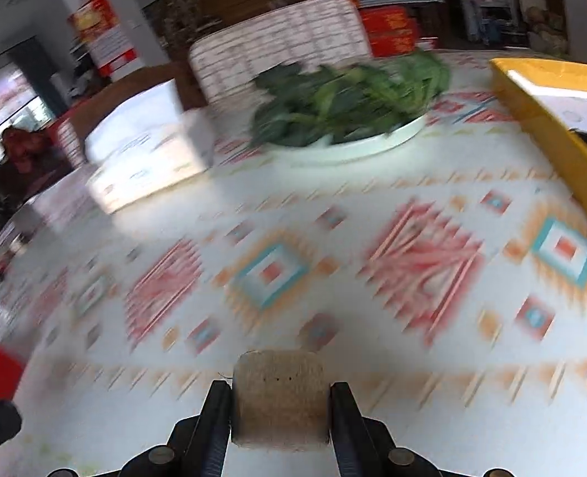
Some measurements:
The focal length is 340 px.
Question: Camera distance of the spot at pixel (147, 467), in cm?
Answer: 6.1cm

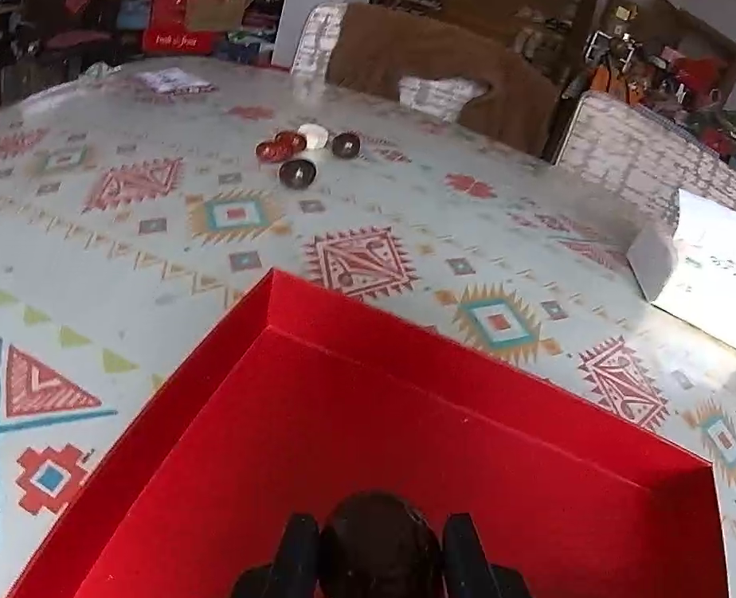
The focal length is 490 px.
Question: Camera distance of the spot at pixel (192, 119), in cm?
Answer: 46.2cm

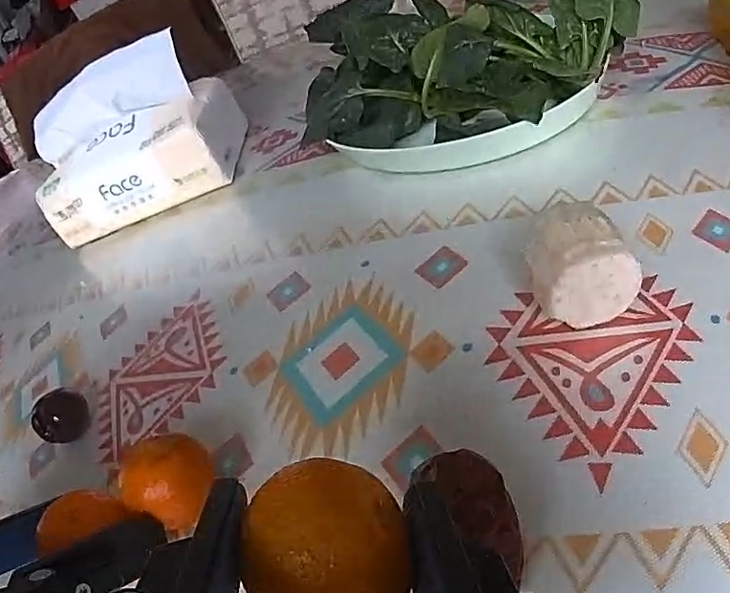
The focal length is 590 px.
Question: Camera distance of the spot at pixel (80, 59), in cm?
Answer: 82.9cm

